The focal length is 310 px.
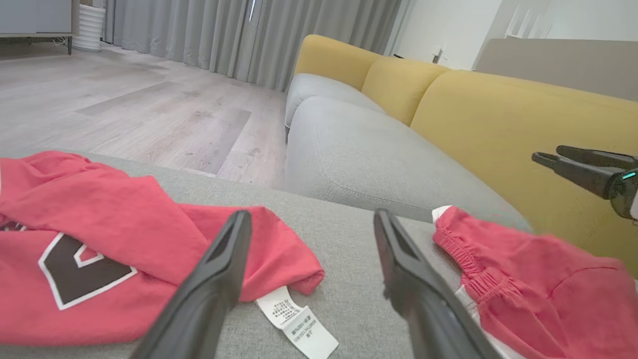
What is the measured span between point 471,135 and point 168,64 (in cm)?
297.7

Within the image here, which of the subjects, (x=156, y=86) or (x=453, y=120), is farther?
(x=156, y=86)

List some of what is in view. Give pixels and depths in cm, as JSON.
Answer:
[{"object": "jersey", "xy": [62, 256], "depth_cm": 17.0}]

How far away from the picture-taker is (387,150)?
0.841 metres

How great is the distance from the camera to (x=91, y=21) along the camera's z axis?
247.8 centimetres

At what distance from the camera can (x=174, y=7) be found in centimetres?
312.9

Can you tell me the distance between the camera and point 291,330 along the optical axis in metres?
0.204

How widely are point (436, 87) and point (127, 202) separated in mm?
1566

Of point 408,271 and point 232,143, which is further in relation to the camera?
point 232,143

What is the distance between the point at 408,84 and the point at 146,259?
1835 mm

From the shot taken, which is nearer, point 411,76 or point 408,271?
point 408,271

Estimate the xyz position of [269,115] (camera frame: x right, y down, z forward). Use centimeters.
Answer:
(-37.6, -48.9, 238.0)

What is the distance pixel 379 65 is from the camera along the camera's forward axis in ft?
7.968

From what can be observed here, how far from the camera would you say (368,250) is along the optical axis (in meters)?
0.330

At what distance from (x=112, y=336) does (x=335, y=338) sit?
0.452 ft

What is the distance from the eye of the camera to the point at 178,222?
206 mm

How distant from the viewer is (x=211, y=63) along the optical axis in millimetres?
3378

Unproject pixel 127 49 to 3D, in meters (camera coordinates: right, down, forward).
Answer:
(-2.017, -1.374, 3.217)
